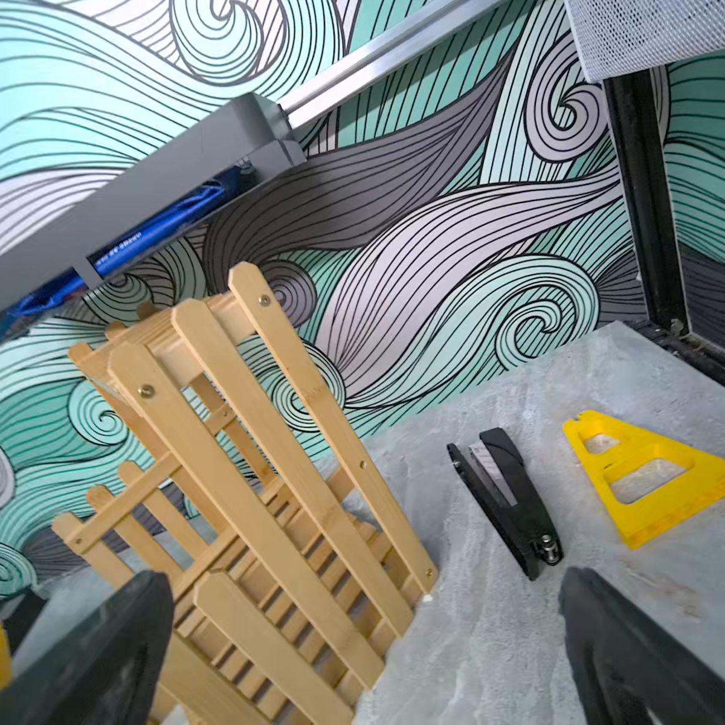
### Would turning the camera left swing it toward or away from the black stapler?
Away from

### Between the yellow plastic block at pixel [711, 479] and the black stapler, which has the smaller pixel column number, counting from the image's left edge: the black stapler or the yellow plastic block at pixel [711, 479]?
The black stapler

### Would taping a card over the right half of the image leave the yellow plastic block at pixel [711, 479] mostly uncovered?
No

